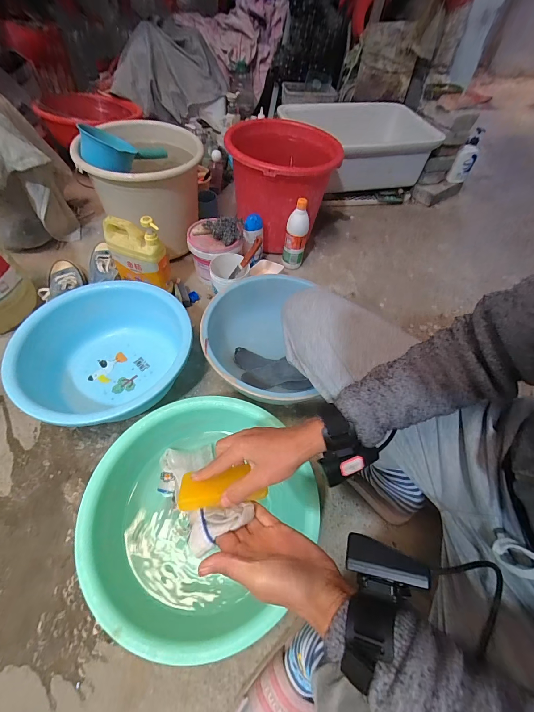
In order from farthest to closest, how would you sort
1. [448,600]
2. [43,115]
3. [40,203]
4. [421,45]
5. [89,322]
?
[421,45] > [43,115] > [40,203] > [89,322] > [448,600]

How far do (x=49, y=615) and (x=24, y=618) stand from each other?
1.50 inches

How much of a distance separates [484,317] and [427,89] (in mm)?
1483

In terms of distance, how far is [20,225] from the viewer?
929 millimetres

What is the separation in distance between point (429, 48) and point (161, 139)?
1160 millimetres

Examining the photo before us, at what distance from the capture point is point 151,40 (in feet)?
3.734

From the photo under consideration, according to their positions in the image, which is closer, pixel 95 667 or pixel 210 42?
pixel 95 667

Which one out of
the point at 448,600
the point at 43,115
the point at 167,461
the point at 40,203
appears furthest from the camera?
the point at 43,115

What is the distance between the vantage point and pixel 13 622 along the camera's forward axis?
1.590 ft

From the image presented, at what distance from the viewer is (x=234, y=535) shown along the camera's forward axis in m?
0.320

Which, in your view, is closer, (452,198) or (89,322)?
(89,322)

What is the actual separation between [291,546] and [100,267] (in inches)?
34.97

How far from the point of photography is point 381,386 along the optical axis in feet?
1.077

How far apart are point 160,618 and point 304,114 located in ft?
5.435

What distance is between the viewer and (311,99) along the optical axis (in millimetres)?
1292

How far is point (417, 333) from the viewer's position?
88.4 cm

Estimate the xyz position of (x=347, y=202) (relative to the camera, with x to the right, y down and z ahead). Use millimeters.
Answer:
(337, -644, 1274)

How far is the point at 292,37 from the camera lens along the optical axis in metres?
1.293

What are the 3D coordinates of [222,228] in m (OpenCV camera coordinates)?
(-0.122, -0.346, 0.827)

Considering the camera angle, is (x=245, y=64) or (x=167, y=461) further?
(x=245, y=64)

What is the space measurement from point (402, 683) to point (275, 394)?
0.423 metres

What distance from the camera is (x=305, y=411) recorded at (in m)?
0.730

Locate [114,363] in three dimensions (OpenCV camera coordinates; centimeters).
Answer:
(-37.7, 1.8, 75.5)
